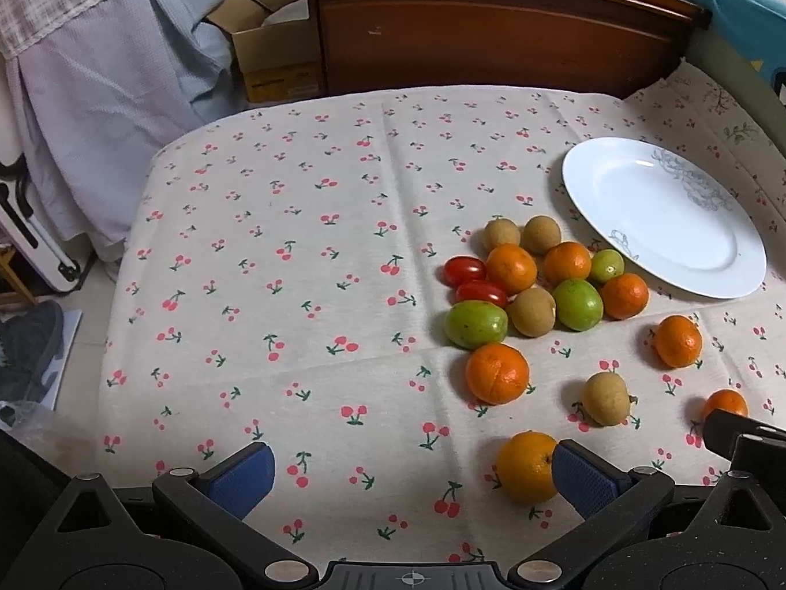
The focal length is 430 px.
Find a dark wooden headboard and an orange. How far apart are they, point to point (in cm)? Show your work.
Dark wooden headboard: pixel (482, 14), depth ≈ 37.3 cm
Orange: pixel (498, 369), depth ≈ 21.3 cm
Offset in the image plane ≈ 37.7 cm
Depth offset = 37.3 − 21.3 = 16.0 cm
Total distance = √(offset in the image plane² + depth offset²) = √(37.7² + 16.0²) = 41.0 cm
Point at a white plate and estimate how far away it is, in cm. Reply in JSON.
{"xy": [661, 212], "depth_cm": 32.0}
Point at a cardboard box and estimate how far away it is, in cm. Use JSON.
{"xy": [276, 48], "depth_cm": 49.9}
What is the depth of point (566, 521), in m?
0.193
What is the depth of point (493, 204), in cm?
32.0
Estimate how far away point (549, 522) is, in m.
0.193
